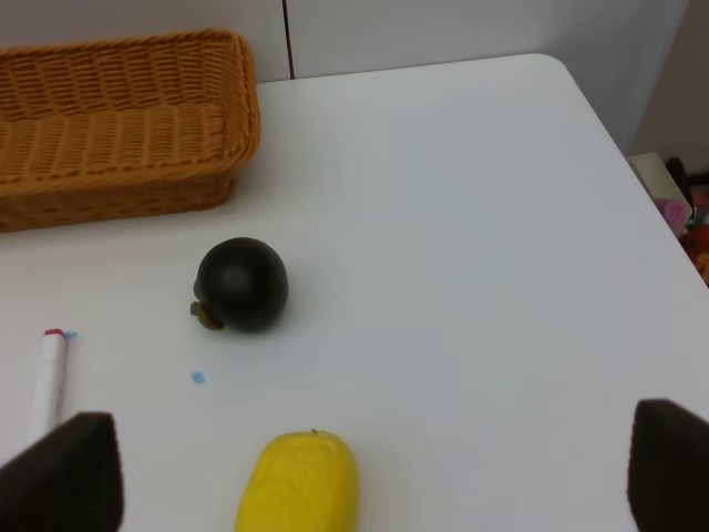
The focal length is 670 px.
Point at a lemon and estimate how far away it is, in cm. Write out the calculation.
Position in the image: (300, 482)
Edges: (248, 481), (358, 481)
Span in pixels = 358 - 248 = 110 px
Actual span ~ 5.6 cm
Distance = focal length * actual span / span in pixels = 670 * 5.6 / 110 = 34.1 cm
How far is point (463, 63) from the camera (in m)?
0.69
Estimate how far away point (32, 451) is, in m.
0.10
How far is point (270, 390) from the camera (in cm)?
43.3
